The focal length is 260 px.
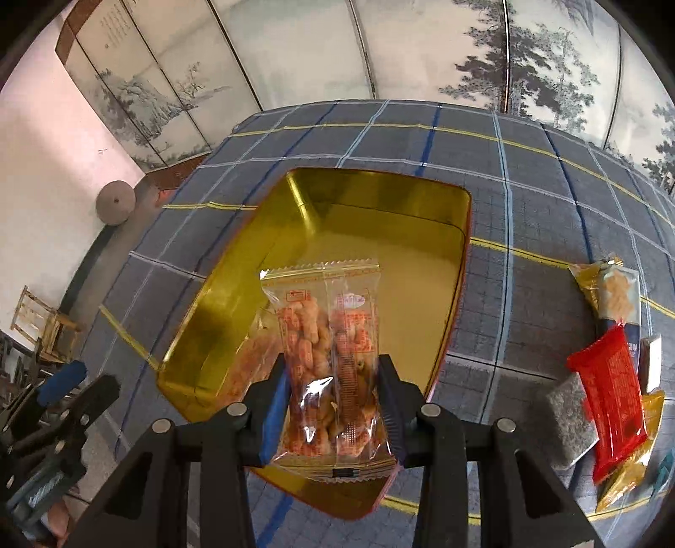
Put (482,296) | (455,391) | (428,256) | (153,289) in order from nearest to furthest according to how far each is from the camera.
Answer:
1. (455,391)
2. (482,296)
3. (428,256)
4. (153,289)

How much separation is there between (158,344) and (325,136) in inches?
14.79

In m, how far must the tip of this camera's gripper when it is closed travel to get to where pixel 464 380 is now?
0.096

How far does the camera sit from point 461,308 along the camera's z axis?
0.180 meters

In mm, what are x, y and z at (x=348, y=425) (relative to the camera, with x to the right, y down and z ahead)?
(7, 56, 98)

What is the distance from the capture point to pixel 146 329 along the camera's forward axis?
0.823 feet

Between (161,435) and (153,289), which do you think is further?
(153,289)

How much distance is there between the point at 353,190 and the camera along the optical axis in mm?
234

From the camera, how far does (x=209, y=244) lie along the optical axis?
289mm

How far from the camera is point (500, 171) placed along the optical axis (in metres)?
0.242

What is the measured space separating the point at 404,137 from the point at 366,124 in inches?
3.21

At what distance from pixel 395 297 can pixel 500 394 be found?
11.0 centimetres

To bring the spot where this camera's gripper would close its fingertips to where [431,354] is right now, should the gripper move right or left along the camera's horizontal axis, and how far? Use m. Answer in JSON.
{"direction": "right", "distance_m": 0.068}

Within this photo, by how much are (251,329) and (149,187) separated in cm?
300.8

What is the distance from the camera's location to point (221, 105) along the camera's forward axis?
3.031 ft

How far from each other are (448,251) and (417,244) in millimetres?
28

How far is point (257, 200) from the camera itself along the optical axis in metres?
0.310

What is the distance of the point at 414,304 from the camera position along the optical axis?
0.629 feet

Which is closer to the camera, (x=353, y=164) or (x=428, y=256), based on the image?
(x=428, y=256)

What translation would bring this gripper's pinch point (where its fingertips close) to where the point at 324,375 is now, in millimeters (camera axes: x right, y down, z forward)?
(-4, -1, -25)

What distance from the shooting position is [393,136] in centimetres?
31.8

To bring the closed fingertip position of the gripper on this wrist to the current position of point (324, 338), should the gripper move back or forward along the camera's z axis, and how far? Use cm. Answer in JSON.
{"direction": "back", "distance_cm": 2.0}

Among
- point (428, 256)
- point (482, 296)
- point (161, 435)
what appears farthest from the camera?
point (428, 256)

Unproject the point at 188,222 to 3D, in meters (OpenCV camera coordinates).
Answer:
(-0.213, -0.102, 0.333)

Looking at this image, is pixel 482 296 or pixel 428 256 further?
pixel 428 256

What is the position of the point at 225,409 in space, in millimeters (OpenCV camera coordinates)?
(-35, 39, 75)

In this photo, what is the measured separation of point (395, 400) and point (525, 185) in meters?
0.298
